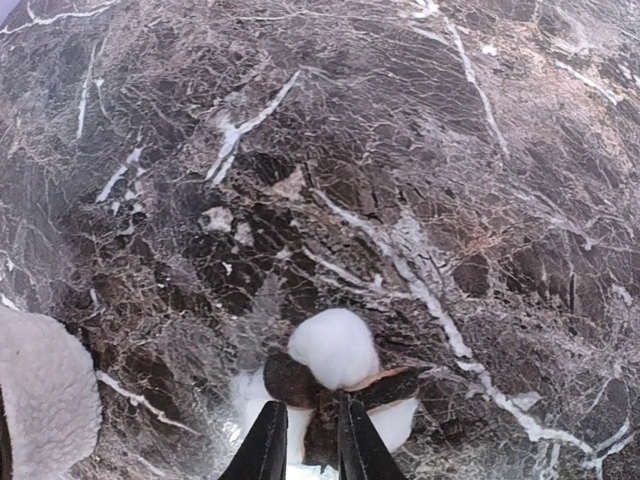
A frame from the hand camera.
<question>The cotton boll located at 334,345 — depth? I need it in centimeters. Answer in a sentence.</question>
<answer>The cotton boll located at 334,345 sits 11.1 cm from the camera.</answer>
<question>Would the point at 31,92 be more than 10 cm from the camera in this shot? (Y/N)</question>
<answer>Y</answer>
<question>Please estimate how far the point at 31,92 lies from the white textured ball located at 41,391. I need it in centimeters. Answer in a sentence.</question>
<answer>Going straight from the point at 31,92 to the white textured ball located at 41,391 covers 24.6 cm.</answer>
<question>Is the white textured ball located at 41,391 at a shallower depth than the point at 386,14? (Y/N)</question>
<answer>Y</answer>
